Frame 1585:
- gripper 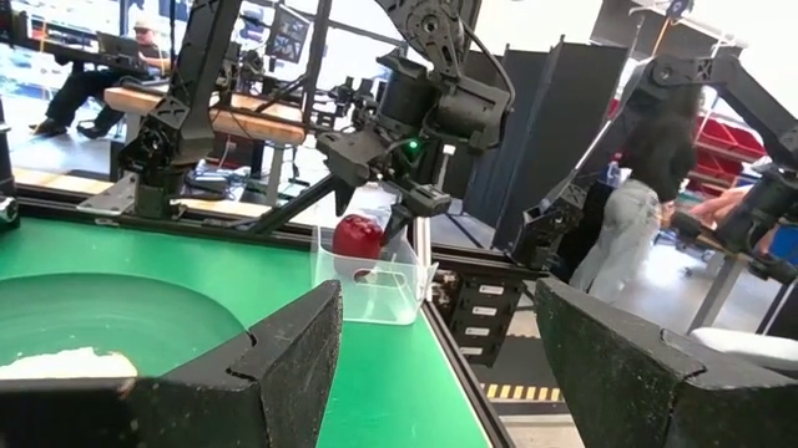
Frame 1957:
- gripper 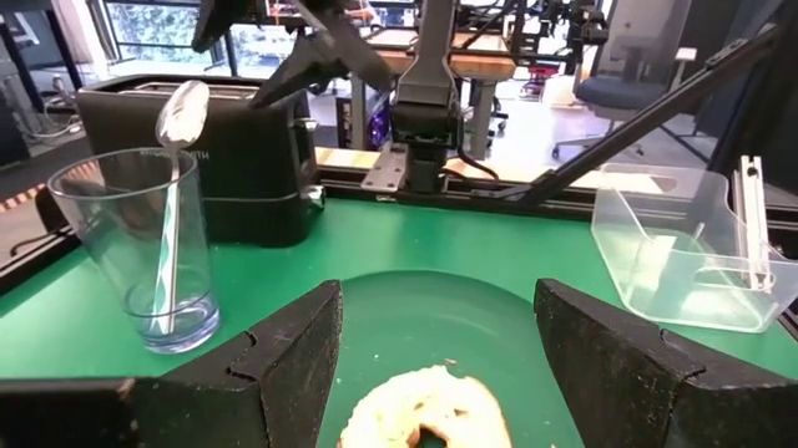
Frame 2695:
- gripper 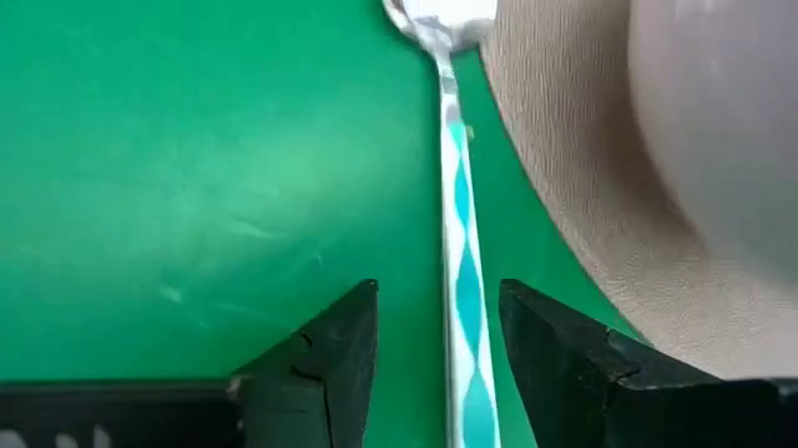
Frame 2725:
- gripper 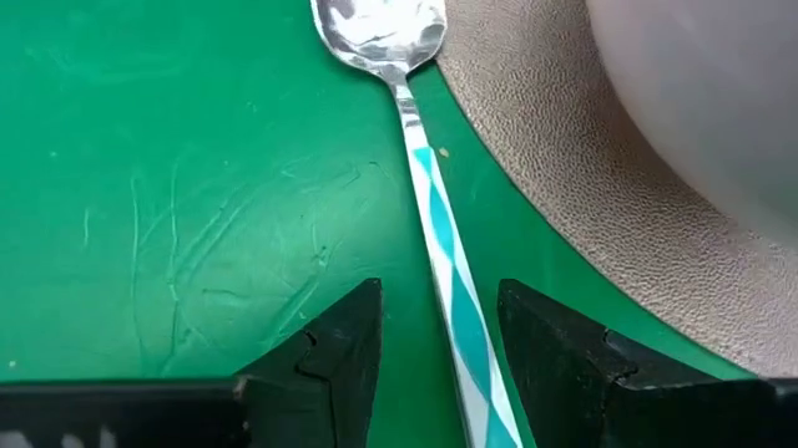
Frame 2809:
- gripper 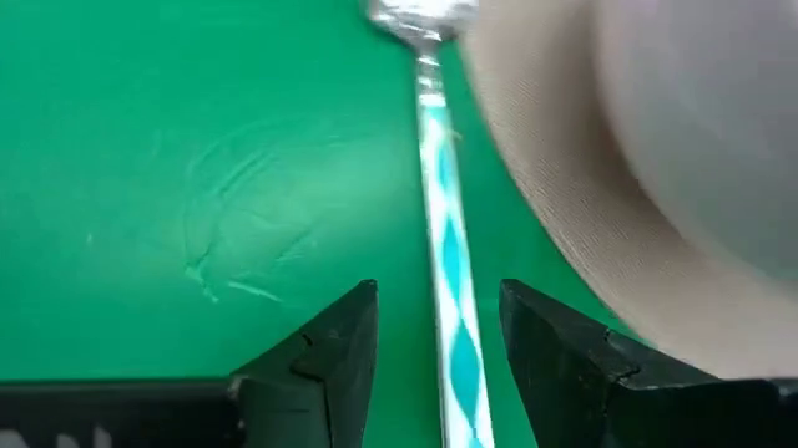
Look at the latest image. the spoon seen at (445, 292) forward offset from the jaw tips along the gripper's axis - 0.9 inches.
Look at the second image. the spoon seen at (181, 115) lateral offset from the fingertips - Left: 7.2 inches.
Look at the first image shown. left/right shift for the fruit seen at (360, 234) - Left: 2.6 inches.
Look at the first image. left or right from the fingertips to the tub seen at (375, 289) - Left.
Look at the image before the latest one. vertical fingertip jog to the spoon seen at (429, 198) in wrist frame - Up: 0.9 inches.
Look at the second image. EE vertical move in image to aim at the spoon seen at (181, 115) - Up.
